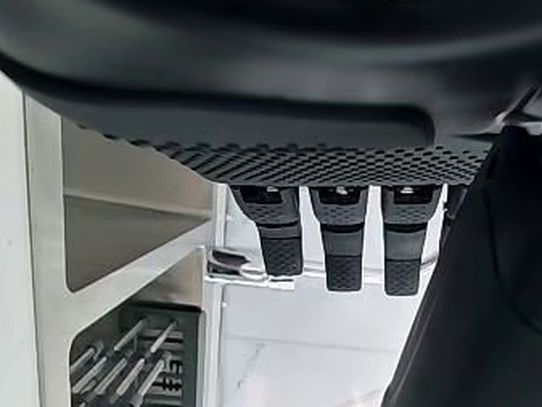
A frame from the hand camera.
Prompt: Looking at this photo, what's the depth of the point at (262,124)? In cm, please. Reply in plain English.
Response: The distance between the lens and the point at (262,124) is 7.1 centimeters.

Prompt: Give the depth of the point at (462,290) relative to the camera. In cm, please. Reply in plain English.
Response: The camera is separated from the point at (462,290) by 5.8 centimeters.

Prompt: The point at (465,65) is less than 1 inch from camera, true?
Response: no

